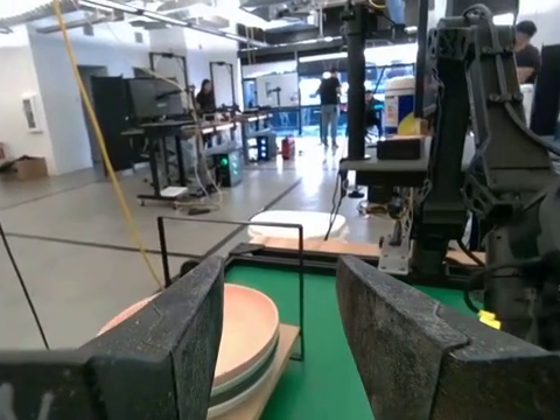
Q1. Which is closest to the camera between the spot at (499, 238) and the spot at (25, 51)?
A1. The spot at (499, 238)

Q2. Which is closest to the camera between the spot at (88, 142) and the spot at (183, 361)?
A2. The spot at (183, 361)

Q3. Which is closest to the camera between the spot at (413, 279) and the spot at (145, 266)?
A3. The spot at (413, 279)

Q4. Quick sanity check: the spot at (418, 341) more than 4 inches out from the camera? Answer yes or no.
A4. No

